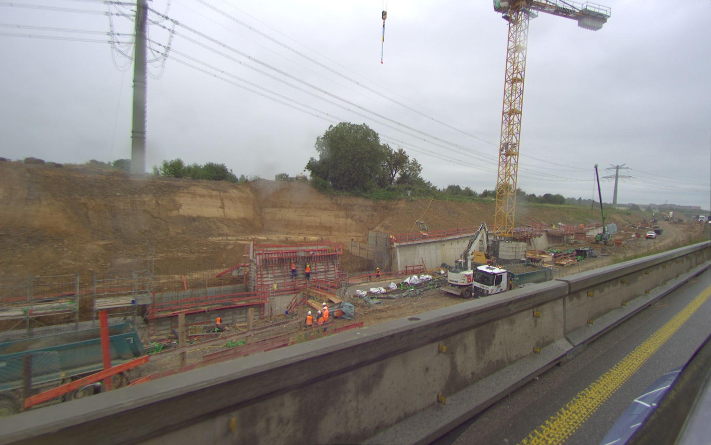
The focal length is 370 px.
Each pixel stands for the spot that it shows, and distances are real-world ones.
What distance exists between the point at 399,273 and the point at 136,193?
3963cm

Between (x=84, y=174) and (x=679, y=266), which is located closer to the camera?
(x=679, y=266)

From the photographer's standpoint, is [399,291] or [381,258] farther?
[381,258]

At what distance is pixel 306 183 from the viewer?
233ft

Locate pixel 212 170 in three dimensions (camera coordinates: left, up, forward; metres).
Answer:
(30.05, 10.05, 79.87)

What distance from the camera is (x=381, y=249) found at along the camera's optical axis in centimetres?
5227

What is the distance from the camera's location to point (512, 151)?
4504cm

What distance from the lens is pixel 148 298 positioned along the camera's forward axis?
29.4 m

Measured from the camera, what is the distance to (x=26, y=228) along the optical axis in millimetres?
39626

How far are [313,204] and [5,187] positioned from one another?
41.9m

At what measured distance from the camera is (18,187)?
43435 mm

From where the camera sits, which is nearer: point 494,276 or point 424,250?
point 494,276

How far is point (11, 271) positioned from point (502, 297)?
46.1m

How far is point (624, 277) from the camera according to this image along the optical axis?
5.46 m

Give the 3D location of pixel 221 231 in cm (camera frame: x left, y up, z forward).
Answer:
(1943, -194, 5526)

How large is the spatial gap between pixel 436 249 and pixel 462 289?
19.9m

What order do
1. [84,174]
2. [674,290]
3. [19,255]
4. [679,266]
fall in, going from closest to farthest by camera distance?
[674,290] → [679,266] → [19,255] → [84,174]

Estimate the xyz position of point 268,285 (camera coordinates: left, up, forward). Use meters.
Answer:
(8.12, -6.39, 36.31)

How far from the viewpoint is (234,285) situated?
1486 inches

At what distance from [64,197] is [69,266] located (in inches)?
494

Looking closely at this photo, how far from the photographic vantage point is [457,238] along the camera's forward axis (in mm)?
58230

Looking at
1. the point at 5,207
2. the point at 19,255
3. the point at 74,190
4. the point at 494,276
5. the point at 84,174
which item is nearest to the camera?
the point at 494,276

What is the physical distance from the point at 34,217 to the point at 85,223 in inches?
199
